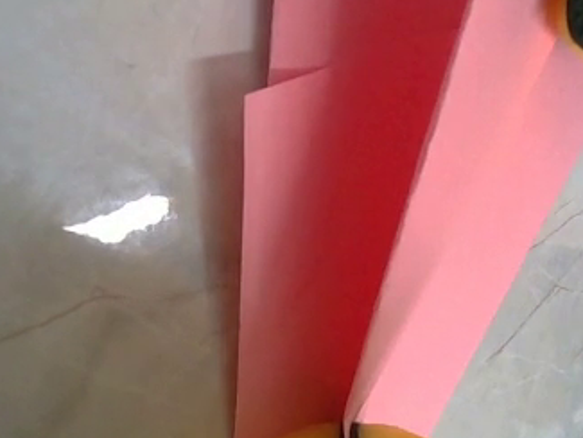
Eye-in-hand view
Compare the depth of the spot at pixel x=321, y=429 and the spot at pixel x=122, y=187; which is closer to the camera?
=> The spot at pixel x=122, y=187
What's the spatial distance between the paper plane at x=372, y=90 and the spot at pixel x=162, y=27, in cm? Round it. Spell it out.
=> Two centimetres
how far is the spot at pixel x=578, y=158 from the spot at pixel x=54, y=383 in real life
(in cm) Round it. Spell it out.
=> Ten centimetres
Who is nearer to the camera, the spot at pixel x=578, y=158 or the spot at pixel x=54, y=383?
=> The spot at pixel x=54, y=383
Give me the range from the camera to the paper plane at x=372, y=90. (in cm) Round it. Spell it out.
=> Seven centimetres
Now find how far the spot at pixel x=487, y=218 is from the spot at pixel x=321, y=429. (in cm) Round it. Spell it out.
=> Four centimetres
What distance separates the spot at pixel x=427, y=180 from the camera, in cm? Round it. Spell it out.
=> Eight centimetres
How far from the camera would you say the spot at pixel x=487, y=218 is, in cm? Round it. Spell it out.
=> Eleven centimetres
